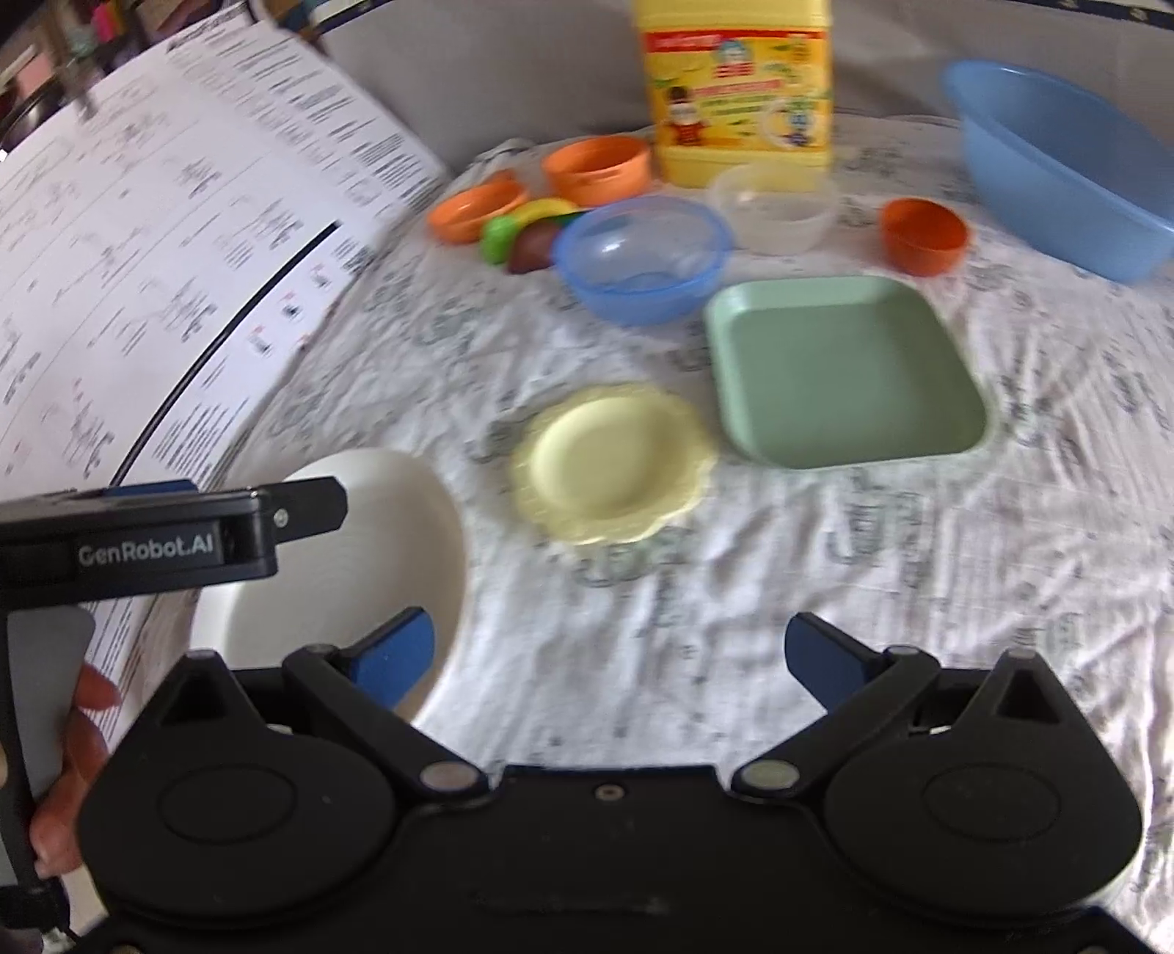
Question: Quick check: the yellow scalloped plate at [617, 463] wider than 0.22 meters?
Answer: No.

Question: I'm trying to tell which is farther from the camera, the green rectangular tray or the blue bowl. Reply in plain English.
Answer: The farther one is the blue bowl.

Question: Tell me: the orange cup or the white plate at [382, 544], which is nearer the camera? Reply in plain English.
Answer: The white plate, by the look of it.

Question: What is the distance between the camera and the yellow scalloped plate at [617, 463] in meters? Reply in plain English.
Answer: Maybe 0.265 meters.

